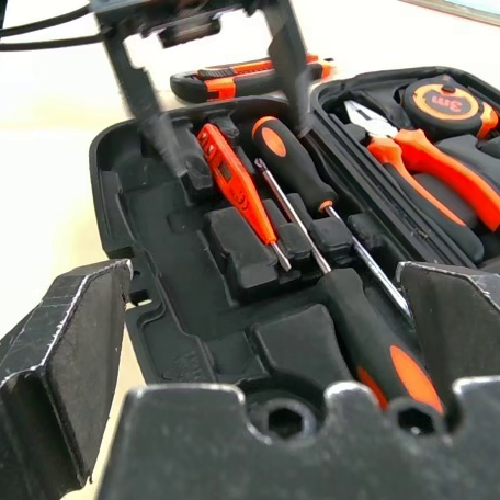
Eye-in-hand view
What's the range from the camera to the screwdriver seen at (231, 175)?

0.248 m

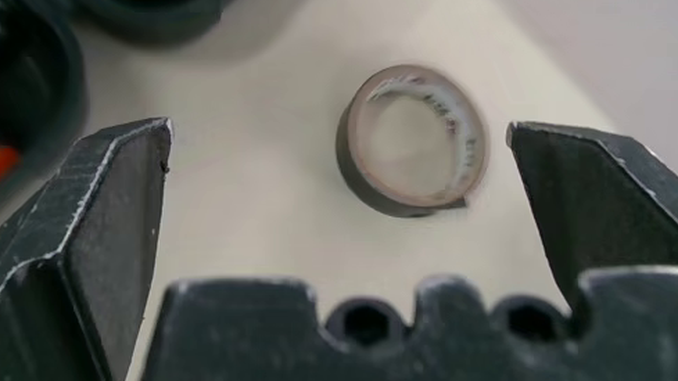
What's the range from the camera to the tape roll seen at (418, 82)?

0.191 m

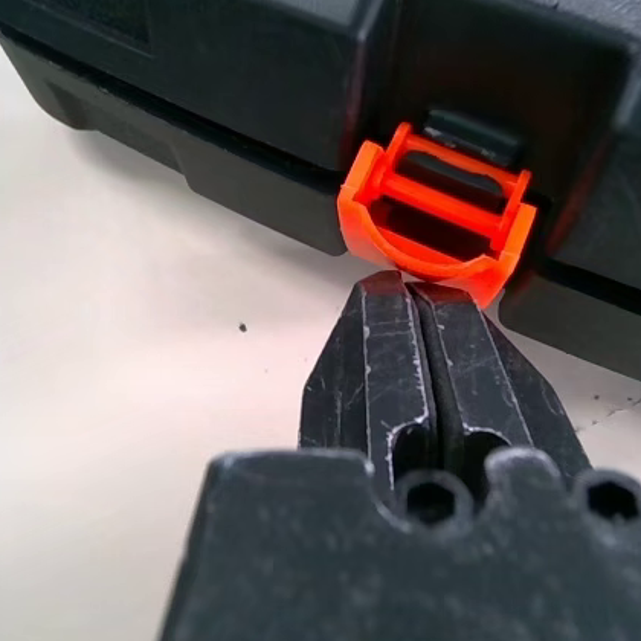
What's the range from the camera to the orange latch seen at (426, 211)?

0.091 m

